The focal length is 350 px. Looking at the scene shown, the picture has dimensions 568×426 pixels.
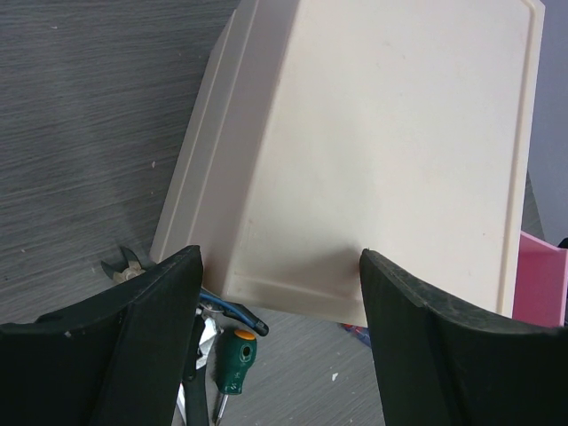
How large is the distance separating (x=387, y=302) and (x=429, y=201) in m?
0.08

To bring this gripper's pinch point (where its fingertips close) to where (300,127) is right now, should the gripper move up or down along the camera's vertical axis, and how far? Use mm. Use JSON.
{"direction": "up", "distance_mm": 52}

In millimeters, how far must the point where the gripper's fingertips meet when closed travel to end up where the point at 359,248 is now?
35

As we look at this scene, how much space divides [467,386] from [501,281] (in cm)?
15.8

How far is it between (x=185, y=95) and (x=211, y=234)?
0.25 meters

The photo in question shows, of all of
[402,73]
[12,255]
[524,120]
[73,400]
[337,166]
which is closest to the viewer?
[73,400]

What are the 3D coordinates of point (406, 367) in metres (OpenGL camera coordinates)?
(0.032, -0.040, -0.091)

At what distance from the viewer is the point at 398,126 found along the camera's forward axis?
0.17 m

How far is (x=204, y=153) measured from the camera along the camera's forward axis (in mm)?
226

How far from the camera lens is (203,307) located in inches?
13.29

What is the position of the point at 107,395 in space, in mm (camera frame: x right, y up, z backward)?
(-36, -37, -70)

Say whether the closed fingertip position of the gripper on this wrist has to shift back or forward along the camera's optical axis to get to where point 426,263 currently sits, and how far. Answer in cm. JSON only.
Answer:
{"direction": "forward", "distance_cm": 2.0}

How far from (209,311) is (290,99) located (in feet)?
0.89

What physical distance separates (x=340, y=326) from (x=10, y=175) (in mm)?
372

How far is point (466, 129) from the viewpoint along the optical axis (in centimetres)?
19.0

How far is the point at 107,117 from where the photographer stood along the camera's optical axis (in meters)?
0.32

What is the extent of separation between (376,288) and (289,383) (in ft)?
1.06

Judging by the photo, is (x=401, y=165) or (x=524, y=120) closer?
(x=401, y=165)

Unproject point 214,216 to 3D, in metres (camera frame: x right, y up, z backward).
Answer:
(-0.032, -0.001, -0.159)

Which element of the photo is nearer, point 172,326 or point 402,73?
point 172,326

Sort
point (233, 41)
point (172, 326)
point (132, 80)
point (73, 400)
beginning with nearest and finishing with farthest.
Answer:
1. point (73, 400)
2. point (172, 326)
3. point (233, 41)
4. point (132, 80)

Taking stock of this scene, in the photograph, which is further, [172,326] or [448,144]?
[448,144]

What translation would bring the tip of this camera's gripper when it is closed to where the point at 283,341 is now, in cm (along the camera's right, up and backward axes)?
(0.1, -12.7, -24.3)

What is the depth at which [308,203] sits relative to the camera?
139 mm

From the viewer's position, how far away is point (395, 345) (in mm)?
100

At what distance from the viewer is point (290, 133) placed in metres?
0.14

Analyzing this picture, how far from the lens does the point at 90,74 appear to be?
1.044ft
